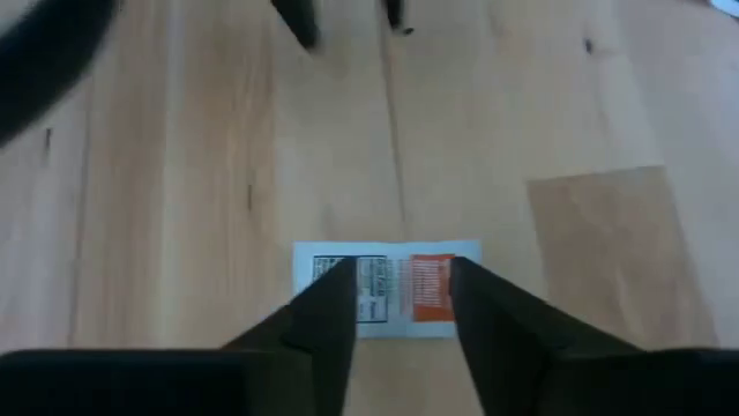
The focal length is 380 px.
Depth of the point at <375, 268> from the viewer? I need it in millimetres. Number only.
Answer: 125
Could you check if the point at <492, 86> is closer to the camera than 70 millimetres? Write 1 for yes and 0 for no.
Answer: 0
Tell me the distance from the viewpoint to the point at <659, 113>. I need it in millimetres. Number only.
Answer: 129
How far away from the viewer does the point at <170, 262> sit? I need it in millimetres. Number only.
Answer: 133
